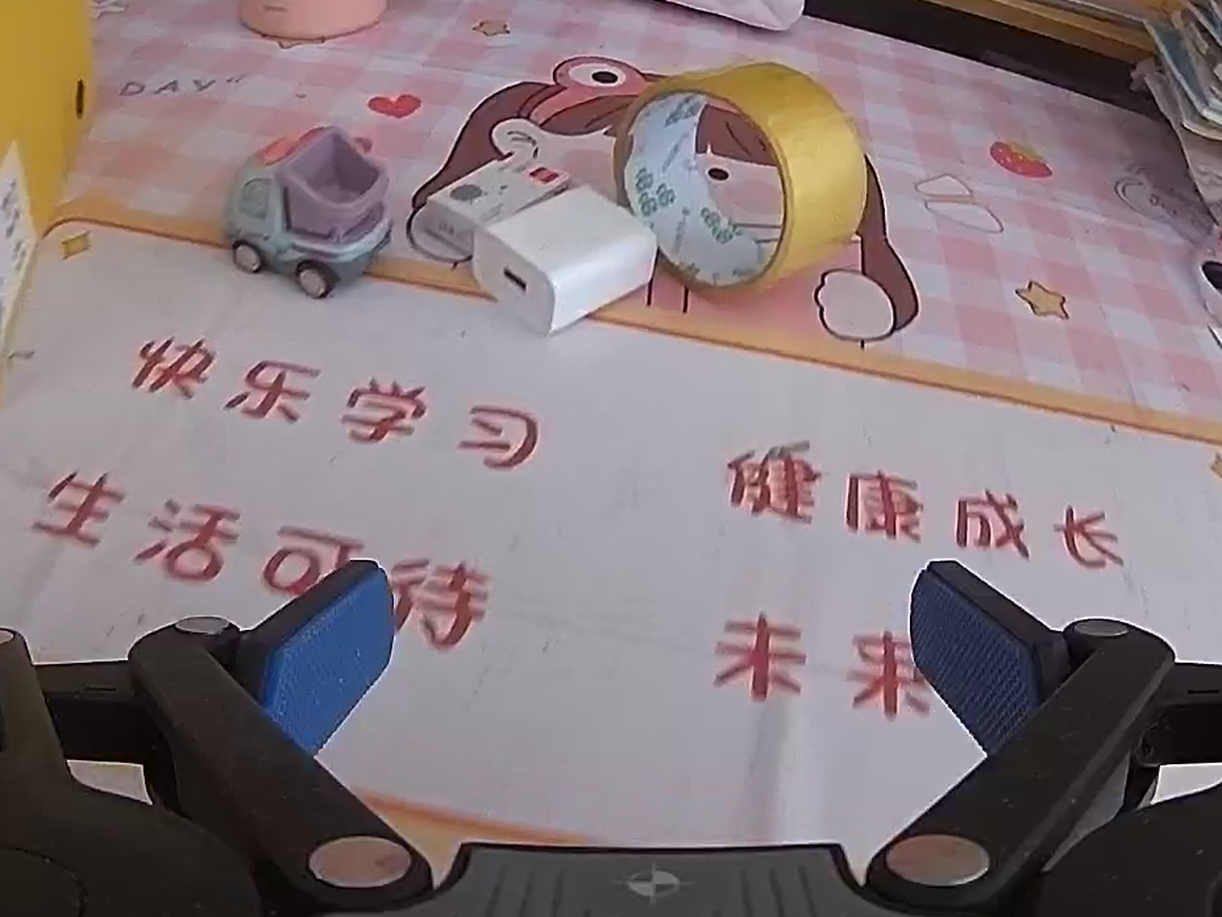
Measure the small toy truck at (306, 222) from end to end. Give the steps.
Actual span ≈ 5.7 cm
Edge pixels: (285, 277), (343, 130)
Span in pixels = sqrt((343 - 285)^2 + (277 - 130)^2) = 158 px
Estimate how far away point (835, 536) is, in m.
0.293
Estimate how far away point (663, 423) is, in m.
0.319
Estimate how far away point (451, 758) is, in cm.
21.9
